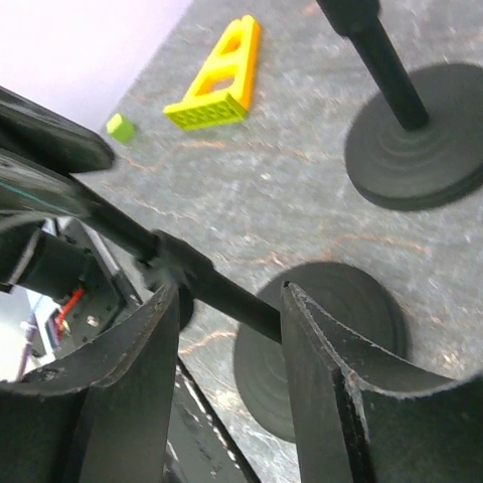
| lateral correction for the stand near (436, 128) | 127 mm to the right |
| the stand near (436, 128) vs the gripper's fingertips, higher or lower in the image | higher |
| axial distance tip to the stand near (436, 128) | 144 mm |
